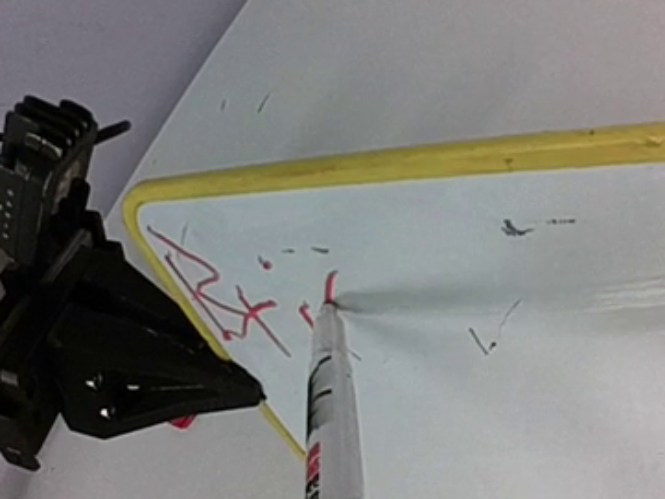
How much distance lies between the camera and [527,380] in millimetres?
154

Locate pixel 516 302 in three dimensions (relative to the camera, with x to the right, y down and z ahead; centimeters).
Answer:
(4.1, 1.2, 13.6)

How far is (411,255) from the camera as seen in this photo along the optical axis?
0.144 metres

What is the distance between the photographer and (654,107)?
335mm

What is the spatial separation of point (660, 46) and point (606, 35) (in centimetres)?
4.1

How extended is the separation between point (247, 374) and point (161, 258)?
57 mm

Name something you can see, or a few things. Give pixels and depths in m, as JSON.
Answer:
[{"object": "white marker", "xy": [332, 420], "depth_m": 0.122}]

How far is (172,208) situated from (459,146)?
9.5 cm

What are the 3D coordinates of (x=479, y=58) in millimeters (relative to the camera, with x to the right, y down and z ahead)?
(108, -139, 440)

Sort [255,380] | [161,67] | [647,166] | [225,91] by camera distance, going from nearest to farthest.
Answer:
[647,166]
[255,380]
[225,91]
[161,67]

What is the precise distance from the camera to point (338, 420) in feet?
0.399

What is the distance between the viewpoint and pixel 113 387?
23.9 centimetres

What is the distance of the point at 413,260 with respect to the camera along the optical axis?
0.145 metres

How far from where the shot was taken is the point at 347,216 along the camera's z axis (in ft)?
0.476

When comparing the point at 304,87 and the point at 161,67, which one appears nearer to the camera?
the point at 304,87

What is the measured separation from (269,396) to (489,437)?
9.2cm

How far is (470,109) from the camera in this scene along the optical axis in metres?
0.421

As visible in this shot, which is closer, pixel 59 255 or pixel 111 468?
pixel 59 255
